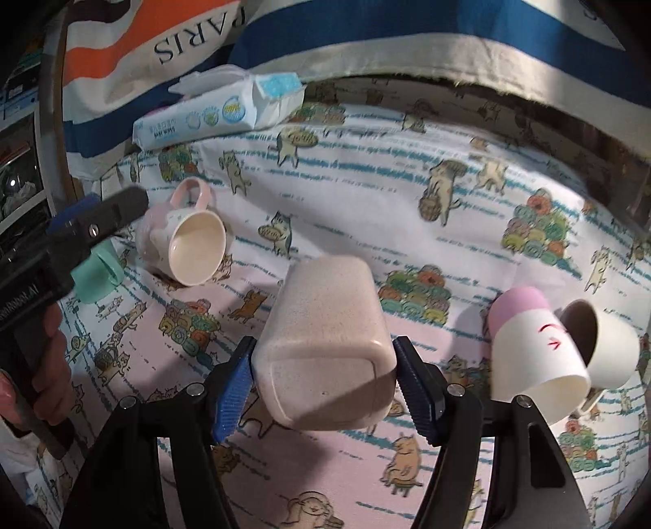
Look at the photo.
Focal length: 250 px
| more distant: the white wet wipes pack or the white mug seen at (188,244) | The white mug |
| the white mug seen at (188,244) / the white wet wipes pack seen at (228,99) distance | 18 cm |
